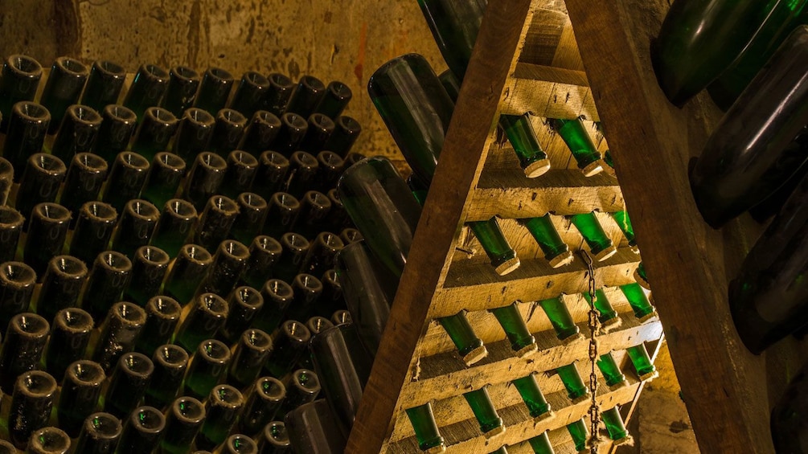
How wide do my fingers need to spread to hold the dark green bottle at (380, 208)? 9 centimeters wide.
If you measured straight from the hanging chain at (593, 358) to the dark green bottle at (380, 208) with a ruler, what would you get? Approximately 42 centimeters.
Say the depth of the dark green bottle at (380, 208). It's roughly 186 centimeters from the lens.
